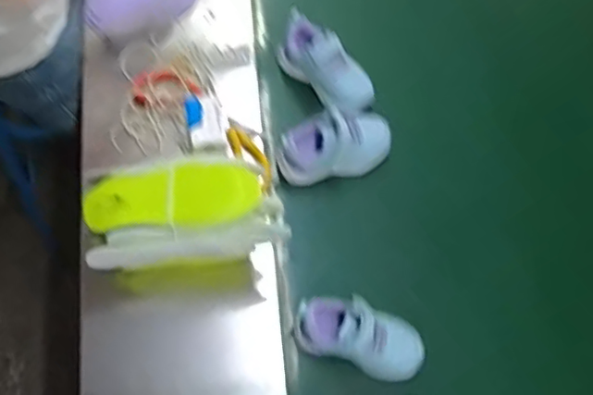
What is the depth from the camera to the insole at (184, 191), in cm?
60.9
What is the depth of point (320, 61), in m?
0.79
